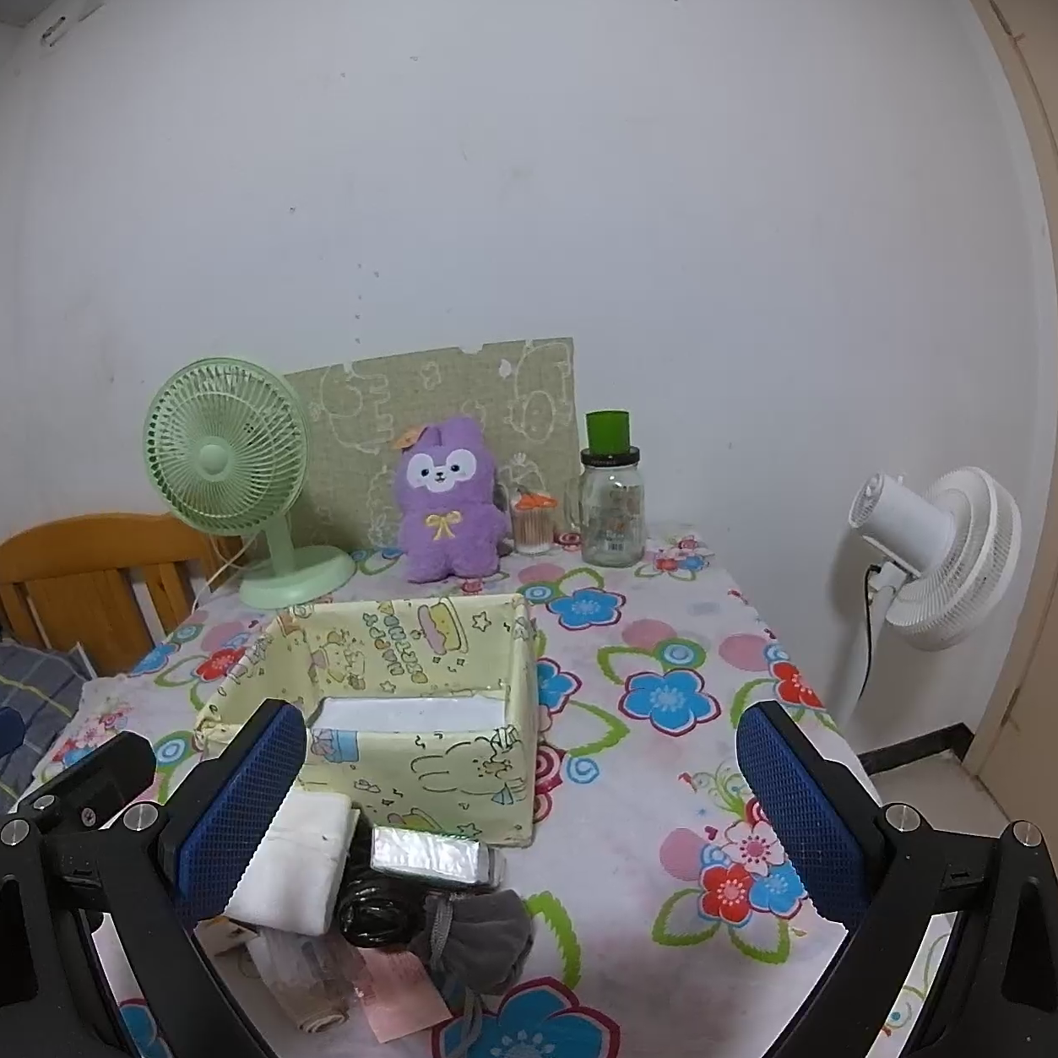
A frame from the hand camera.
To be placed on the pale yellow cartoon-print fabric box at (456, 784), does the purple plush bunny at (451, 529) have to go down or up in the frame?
Down

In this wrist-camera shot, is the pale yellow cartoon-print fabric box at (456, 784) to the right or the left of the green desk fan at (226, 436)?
Right

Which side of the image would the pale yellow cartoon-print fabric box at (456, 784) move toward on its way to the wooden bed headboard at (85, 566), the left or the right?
Left

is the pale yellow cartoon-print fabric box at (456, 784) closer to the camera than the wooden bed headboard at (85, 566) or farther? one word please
Closer

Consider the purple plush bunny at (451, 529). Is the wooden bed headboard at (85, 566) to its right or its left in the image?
Left

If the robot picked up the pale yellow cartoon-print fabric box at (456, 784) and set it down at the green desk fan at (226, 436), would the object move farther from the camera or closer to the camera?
Farther

